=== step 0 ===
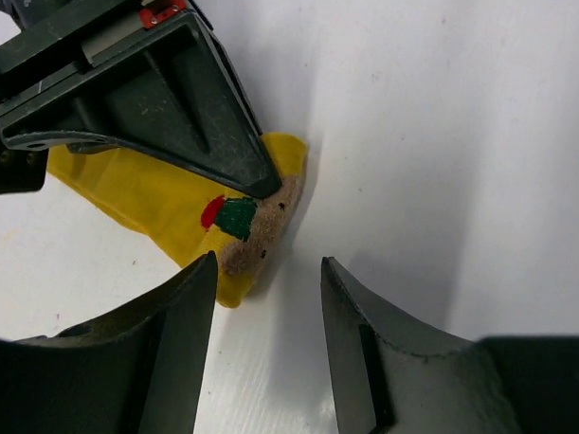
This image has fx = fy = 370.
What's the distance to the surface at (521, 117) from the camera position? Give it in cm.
~16.0 centimeters
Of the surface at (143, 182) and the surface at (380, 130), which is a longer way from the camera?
the surface at (143, 182)
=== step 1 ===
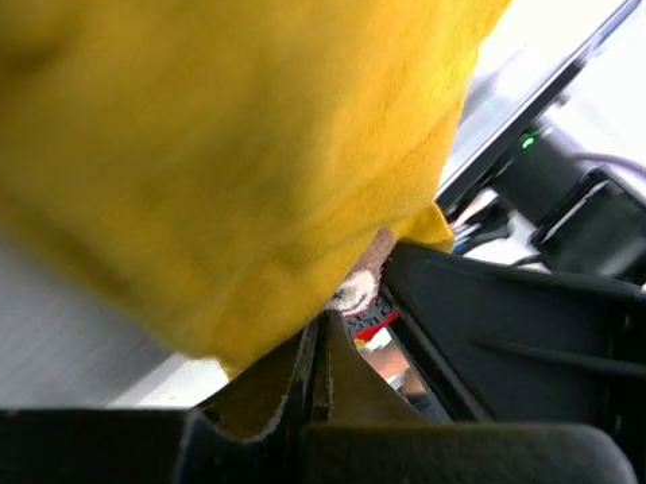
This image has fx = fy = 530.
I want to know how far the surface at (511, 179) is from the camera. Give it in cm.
~41.8 centimeters
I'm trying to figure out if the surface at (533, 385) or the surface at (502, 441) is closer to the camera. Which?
the surface at (502, 441)
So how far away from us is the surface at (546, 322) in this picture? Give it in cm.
~15.3 centimeters
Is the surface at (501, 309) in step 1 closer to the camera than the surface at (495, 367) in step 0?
no
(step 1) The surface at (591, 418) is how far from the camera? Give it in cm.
~14.5 centimeters
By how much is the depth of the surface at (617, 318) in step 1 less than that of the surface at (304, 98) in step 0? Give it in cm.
5.3 centimeters
